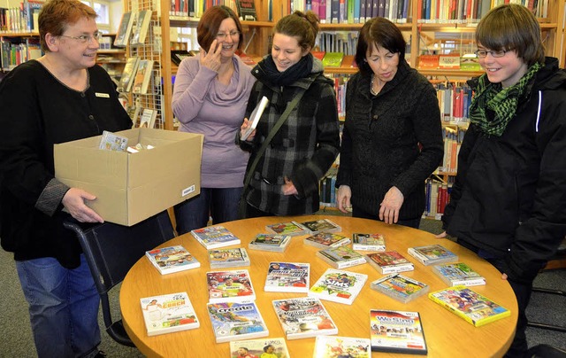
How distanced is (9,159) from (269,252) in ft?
3.09

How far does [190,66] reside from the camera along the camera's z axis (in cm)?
237

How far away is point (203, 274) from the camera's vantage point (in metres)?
1.54

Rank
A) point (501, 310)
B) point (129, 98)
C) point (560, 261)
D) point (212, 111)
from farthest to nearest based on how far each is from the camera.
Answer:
point (129, 98)
point (560, 261)
point (212, 111)
point (501, 310)

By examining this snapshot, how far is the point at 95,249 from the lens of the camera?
65.5 inches

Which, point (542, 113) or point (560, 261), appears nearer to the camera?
point (542, 113)

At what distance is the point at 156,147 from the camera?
5.15 feet

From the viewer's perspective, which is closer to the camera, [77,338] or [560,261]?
[77,338]

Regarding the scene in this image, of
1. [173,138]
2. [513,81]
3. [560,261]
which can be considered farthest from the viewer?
[560,261]

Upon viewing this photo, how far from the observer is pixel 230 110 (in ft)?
7.66

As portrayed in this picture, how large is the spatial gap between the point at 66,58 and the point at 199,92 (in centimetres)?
64

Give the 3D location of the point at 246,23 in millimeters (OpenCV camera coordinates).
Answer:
(-300, -1269, 3930)

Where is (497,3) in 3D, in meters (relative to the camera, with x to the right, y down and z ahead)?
(1.70, -1.39, 3.81)

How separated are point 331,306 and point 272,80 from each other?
1.06 m

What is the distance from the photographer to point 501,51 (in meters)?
1.57

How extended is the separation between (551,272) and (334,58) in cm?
239

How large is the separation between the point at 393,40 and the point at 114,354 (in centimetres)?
201

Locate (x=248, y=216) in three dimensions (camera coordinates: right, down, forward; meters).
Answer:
(-0.16, 0.18, 2.25)

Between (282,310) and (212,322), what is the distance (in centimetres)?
19

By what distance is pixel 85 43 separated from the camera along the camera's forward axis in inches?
69.3

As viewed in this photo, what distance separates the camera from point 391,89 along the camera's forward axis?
6.47 feet

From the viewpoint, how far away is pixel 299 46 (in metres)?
2.02

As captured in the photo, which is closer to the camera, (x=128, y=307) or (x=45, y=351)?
(x=128, y=307)
